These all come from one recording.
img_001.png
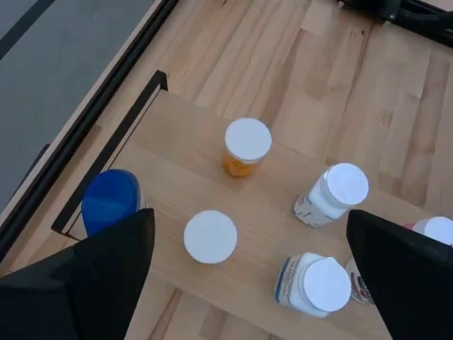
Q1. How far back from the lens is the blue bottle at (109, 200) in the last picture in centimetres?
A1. around 22.9 centimetres

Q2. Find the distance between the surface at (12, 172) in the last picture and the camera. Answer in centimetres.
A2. around 129.2 centimetres

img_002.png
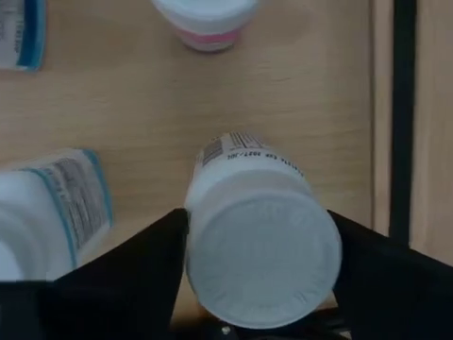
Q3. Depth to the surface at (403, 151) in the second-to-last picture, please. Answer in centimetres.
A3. around 56.1 centimetres

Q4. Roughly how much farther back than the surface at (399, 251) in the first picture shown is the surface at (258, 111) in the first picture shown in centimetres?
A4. around 47.6 centimetres

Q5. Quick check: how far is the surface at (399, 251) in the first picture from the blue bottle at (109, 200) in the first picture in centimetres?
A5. around 20.0 centimetres

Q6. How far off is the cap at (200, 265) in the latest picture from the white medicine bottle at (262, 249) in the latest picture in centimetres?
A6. around 1.7 centimetres

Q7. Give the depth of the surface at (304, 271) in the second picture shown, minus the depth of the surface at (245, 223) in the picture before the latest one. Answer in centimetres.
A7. -25.1 centimetres

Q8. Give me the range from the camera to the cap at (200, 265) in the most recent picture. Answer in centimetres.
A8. around 8.0 centimetres

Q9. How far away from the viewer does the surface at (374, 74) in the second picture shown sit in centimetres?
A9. around 16.3 centimetres

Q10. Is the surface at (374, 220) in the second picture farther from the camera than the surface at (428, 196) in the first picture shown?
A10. no

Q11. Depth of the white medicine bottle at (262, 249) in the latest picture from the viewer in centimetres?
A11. around 8.0 centimetres

